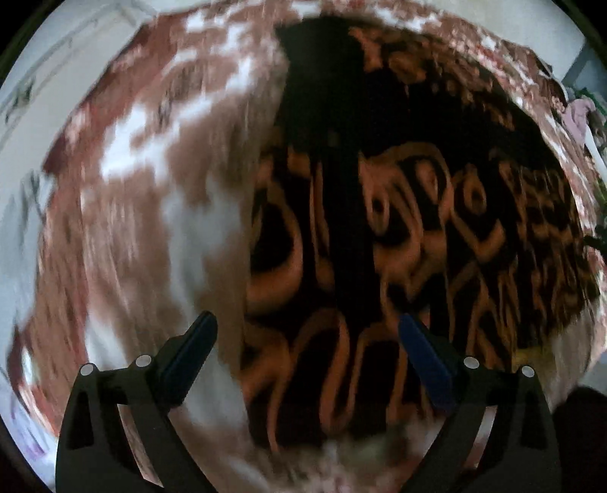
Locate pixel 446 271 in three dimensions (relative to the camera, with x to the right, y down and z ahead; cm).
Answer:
(12.5, 1.9, 18.2)

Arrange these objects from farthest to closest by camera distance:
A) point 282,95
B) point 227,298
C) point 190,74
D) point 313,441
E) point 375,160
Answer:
point 190,74 → point 282,95 → point 375,160 → point 227,298 → point 313,441

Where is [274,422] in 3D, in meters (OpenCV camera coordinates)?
(-0.024, 0.123, 0.132)

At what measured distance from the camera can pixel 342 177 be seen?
0.661ft

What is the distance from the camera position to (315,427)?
13.2cm

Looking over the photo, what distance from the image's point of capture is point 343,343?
6.08 inches

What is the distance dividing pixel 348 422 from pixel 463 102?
1.430 feet

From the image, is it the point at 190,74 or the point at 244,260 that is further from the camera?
the point at 190,74

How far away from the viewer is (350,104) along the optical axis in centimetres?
24.8

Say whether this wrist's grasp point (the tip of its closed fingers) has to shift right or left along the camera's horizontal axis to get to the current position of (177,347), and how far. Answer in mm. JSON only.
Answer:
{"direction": "left", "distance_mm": 50}

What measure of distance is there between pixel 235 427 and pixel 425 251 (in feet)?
0.72

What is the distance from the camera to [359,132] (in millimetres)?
231

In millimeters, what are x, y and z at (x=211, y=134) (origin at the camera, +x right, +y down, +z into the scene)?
(-118, -144, 247)

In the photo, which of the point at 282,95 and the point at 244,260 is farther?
the point at 282,95

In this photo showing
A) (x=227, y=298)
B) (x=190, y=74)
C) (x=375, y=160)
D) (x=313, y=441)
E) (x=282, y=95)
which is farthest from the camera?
(x=190, y=74)

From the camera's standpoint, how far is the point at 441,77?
24.5 centimetres

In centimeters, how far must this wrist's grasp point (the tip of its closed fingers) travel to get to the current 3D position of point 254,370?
6.3

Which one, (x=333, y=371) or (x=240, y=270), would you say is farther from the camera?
(x=240, y=270)

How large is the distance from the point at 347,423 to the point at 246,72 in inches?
18.44

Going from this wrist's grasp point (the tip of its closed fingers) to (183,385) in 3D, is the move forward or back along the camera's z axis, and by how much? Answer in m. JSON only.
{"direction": "back", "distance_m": 0.064}

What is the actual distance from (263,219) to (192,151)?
6.25 inches

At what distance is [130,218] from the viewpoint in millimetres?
208

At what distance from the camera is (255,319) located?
6.04 inches

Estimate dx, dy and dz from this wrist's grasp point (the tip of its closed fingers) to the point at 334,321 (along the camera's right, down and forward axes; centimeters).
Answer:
(1.9, 1.6, 2.9)

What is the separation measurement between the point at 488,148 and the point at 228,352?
16.23 inches

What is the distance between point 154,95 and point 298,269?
42.8cm

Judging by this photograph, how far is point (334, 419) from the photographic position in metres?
0.13
